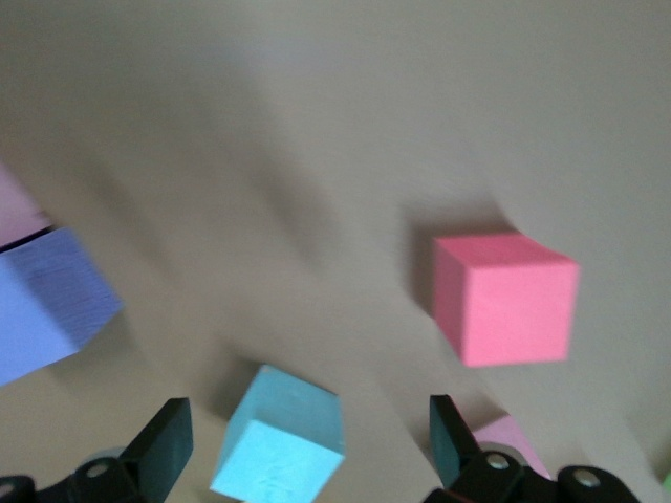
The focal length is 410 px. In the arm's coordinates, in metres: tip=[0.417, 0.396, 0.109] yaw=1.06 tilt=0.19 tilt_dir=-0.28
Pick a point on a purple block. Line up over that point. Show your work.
Purple block: at (47, 304)
Spot straight below the gripper: (312, 290)
Gap right in the image ≈ -0.136 m
Gap up in the image ≈ 0.020 m, ignoring height (the point only appears below the landing spot because of the viewpoint)
Image right, in the arm's axes = (cos(yaw), sin(yaw)) = (cos(1.06), sin(1.06)) = (0.489, 0.872)
Image up, in the arm's axes = (-sin(yaw), cos(yaw)) = (-0.872, 0.489)
Move = gap right · image right + gap up · image up = -0.136 · (0.489, 0.872) + 0.020 · (-0.872, 0.489) = (-0.084, -0.109) m
New position = tip + move = (0.417, 0.396) + (-0.084, -0.109) = (0.333, 0.287) m
Length of the move = √((-0.084)² + (-0.109)²) = 0.138 m
Lined up before moving (within 0.02 m)? 0.138 ≥ 0.02, so no
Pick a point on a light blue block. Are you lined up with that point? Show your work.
Light blue block: at (281, 445)
Spot straight below the gripper: (312, 290)
Gap right in the image ≈ -0.021 m
Gap up in the image ≈ -0.076 m
Image right, in the arm's axes = (cos(yaw), sin(yaw)) = (cos(1.06), sin(1.06)) = (0.489, 0.872)
Image up, in the arm's axes = (-sin(yaw), cos(yaw)) = (-0.872, 0.489)
Move = gap right · image right + gap up · image up = -0.021 · (0.489, 0.872) + (-0.076) · (-0.872, 0.489) = (0.056, -0.055) m
New position = tip + move = (0.417, 0.396) + (0.056, -0.055) = (0.473, 0.341) m
Length of the move = √(0.056² + (-0.055)²) = 0.078 m
Lined up (within 0.02 m)? 0.078 ≥ 0.02, so no
